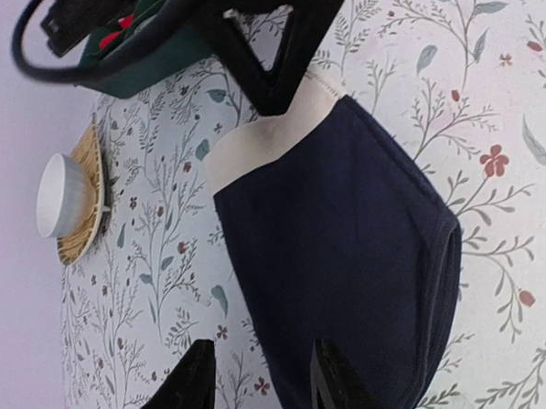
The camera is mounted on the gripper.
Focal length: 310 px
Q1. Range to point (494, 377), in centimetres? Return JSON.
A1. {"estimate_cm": 12.4}

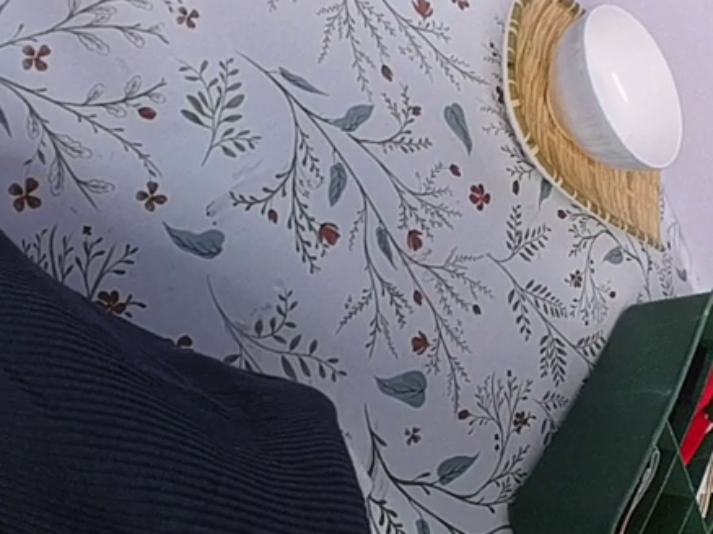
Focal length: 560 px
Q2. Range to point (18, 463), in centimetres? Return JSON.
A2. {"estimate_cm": 9.1}

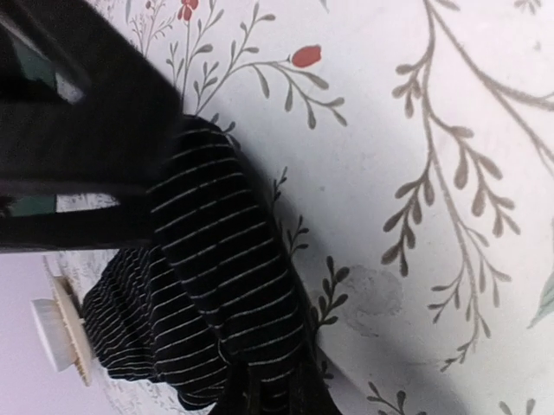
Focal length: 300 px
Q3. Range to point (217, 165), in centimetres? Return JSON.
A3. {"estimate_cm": 8.6}

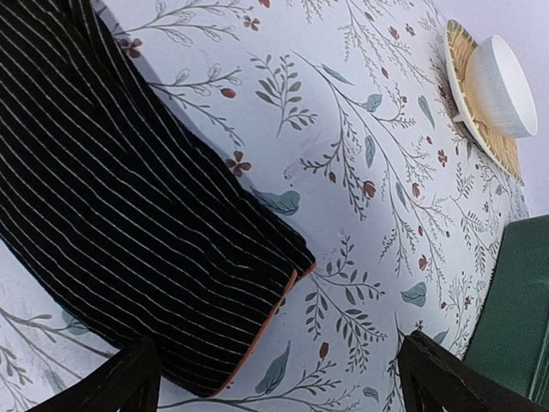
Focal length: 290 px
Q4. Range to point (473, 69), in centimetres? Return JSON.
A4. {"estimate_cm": 22.8}

